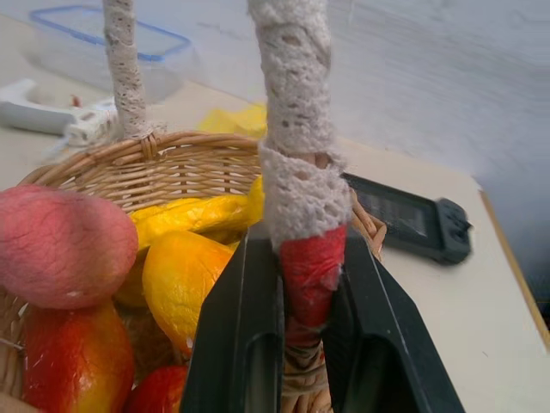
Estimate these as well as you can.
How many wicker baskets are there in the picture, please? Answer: One
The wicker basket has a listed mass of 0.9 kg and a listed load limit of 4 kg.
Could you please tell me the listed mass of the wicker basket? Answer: 0.9 kg
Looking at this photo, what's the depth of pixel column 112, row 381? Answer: 156 millimetres
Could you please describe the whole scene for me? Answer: A wicker basket holding colorful fruit, which may be artificial, sits on a pale tabletop, and its handle is wrapped in whitish lace with a red band. The dark jaws of a gripper reach in from the bottom around the red part of the handle. Behind the basket are a clear container with a blue rim, a white object and a dark handheld device, with a pale wall beyond.
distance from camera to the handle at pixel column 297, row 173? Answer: 60 millimetres
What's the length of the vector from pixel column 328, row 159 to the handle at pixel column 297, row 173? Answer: 7 millimetres
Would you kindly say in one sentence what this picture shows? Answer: It shows a gripper's dark jaws at the lace-wrapped handle of a wicker basket filled with colorful fruit on a light table.
